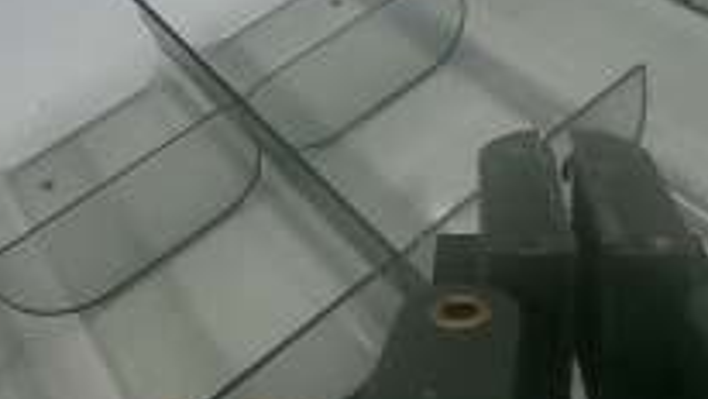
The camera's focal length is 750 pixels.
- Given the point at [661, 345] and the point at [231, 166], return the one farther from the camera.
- The farther one is the point at [231, 166].
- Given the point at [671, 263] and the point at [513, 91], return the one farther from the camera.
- The farther one is the point at [513, 91].
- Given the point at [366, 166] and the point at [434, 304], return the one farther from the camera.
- The farther one is the point at [366, 166].
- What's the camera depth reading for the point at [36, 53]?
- 198 millimeters.
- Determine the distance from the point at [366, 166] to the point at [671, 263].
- About 109 millimeters apart.
